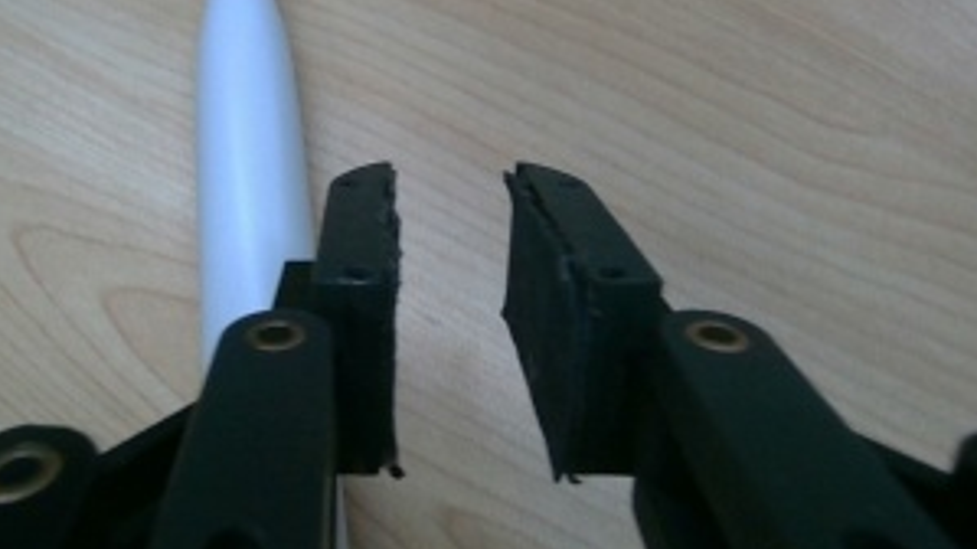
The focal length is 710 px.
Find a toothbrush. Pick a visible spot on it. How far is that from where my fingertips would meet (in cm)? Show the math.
Where the fingertips would meet: pixel (447, 217), depth: about 11.2 cm
Toothbrush: pixel (256, 191), depth: about 15.2 cm
Ahead = object depth - fingertip depth = 15.2 - 11.2 = 4.0 cm
Right of the fingertips: about -3.8 cm
Down from the fingertips: about -0.3 cm
Straight-line distance = sqrt(ahead^2 + right^2 + down^2) = sqrt(4.0^2 + (-3.8)^2 + (-0.3)^2) = 5.5 cm
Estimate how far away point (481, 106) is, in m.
0.183
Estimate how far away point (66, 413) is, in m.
0.153
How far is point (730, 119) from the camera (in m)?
0.180
